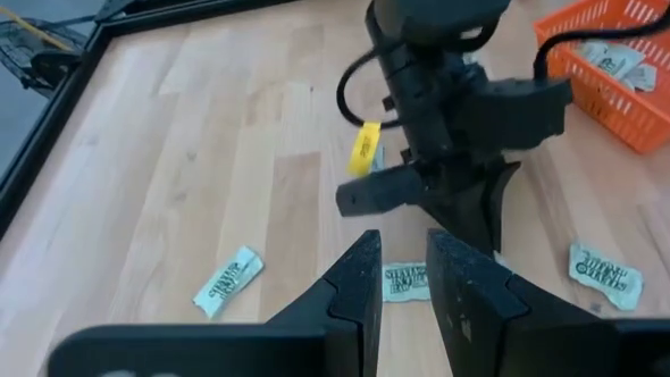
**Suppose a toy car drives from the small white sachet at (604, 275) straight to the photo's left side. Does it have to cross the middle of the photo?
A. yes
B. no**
A. yes

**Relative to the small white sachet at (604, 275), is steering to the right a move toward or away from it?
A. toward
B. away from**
A. toward

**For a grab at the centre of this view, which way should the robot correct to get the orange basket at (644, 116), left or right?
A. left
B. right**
B. right

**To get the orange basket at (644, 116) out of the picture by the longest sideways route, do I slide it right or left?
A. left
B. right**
A. left

